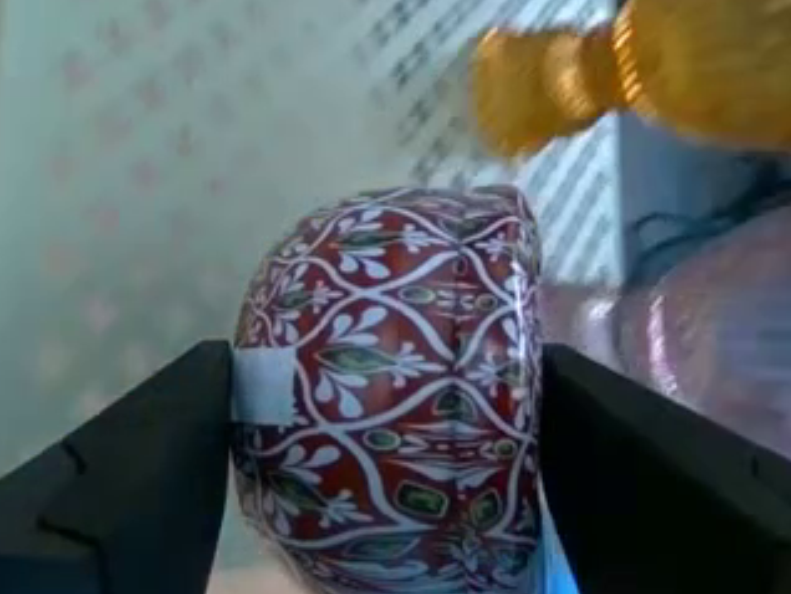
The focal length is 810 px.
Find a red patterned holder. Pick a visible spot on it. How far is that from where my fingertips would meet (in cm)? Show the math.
Where the fingertips would meet: pixel (392, 379), depth ~ 10.9 cm
Red patterned holder: pixel (394, 398), depth ~ 9.1 cm
Ahead = object depth - fingertip depth = 9.1 - 10.9 = -1.8 cm
Right of the fingertips ~ -0.2 cm
Down from the fingertips ~ -0.1 cm
Straight-line distance = sqrt(ahead**2 + right**2 + down**2) = sqrt((-1.8)**2 + (-0.2)**2 + (-0.1)**2) = 1.8 cm
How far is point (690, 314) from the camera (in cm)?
19.1
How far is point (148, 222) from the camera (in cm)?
30.4
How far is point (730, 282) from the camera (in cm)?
18.0
